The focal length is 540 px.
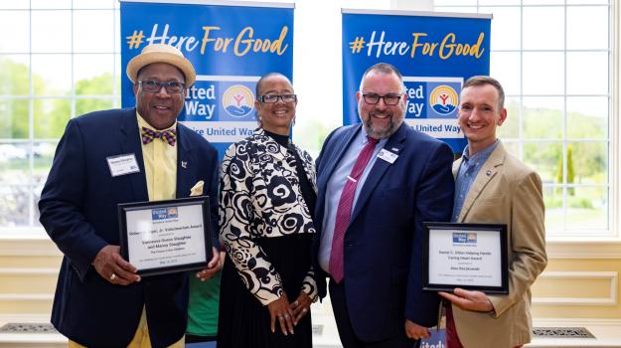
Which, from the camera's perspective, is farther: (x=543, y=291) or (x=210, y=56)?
(x=543, y=291)

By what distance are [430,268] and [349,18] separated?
2.21m

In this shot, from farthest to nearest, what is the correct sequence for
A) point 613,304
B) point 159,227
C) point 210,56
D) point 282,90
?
point 613,304
point 210,56
point 282,90
point 159,227

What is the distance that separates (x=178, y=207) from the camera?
6.85 ft

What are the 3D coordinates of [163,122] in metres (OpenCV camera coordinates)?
(-0.63, -0.22, 2.34)

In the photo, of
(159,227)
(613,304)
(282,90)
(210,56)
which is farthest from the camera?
(613,304)

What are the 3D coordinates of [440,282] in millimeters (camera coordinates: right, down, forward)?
(512, 428, 2137)

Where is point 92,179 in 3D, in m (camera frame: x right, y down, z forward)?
(-0.87, 0.02, 2.17)

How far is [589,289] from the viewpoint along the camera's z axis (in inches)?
193

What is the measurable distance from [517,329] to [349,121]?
1.92m

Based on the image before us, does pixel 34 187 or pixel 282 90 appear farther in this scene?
pixel 34 187

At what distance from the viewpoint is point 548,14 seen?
205 inches

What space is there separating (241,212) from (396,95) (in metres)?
0.86

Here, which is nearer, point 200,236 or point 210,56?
point 200,236

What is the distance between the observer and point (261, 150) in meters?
2.40

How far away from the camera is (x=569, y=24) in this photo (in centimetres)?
521

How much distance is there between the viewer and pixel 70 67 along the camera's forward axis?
5258mm

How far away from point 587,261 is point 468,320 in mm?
3178

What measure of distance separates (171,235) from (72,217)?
411 mm

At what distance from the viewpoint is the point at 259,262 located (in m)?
2.29

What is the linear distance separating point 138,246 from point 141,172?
0.33 metres

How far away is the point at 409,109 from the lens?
12.5 ft

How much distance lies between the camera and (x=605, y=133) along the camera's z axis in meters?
5.21
